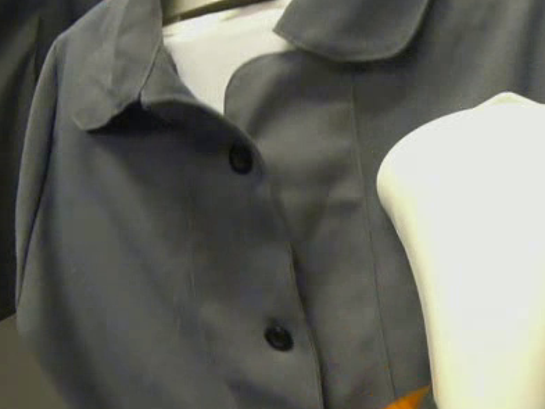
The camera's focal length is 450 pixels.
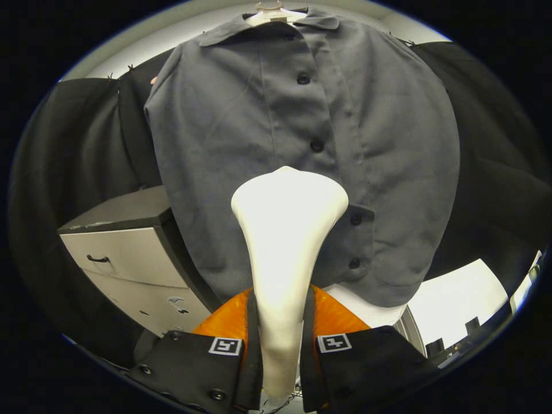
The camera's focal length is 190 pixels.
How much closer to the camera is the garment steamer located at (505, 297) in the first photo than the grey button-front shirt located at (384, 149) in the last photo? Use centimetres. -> 8.7 cm
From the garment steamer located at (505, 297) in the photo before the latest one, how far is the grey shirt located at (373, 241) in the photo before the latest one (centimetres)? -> 9.0 cm
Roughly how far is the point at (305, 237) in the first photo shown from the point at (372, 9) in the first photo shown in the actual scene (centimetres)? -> 12.4 cm
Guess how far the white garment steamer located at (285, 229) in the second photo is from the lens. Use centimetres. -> 13.1 cm
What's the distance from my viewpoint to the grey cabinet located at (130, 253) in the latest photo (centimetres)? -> 26.0 cm
